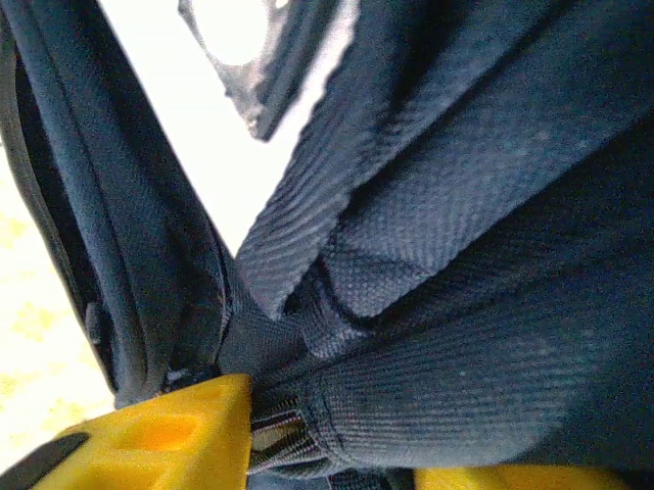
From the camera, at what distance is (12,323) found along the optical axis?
1.809 ft

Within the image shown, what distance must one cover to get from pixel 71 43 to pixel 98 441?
0.295 feet

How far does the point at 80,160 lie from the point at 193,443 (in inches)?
2.99

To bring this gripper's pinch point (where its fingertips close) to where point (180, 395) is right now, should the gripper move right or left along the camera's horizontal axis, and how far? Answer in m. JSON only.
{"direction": "left", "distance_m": 0.030}

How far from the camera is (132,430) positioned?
6.7cm

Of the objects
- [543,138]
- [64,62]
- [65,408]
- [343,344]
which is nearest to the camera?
[543,138]

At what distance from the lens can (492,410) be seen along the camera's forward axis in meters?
0.052

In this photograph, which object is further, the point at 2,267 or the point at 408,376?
the point at 2,267

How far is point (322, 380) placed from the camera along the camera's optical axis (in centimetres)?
7.3

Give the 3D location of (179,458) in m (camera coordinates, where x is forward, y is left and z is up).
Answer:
(0.057, 0.022, -0.032)

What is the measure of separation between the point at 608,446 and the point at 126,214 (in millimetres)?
111

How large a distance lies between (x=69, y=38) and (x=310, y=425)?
0.104 meters

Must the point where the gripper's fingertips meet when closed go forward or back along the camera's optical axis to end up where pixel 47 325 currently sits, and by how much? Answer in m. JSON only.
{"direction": "forward", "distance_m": 0.476}

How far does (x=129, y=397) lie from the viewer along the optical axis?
0.438 ft

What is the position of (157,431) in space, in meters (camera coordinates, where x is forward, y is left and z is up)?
(0.072, 0.031, -0.034)

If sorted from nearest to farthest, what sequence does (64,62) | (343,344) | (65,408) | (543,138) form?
1. (543,138)
2. (343,344)
3. (64,62)
4. (65,408)

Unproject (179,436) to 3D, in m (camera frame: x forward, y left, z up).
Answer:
(0.072, 0.028, -0.036)

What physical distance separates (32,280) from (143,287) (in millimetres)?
602

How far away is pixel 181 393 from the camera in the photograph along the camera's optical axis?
0.078 metres

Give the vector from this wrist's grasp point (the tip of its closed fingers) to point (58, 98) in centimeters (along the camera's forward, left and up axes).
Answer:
(0.2, 6.6, 7.0)

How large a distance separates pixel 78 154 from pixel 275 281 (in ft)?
0.218

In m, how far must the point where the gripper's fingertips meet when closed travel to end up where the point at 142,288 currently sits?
0.060

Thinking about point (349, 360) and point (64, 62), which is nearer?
point (349, 360)

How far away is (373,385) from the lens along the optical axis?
0.212ft

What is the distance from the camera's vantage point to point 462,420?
0.179 feet

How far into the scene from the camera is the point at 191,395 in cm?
7.8

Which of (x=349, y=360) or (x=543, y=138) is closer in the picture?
(x=543, y=138)
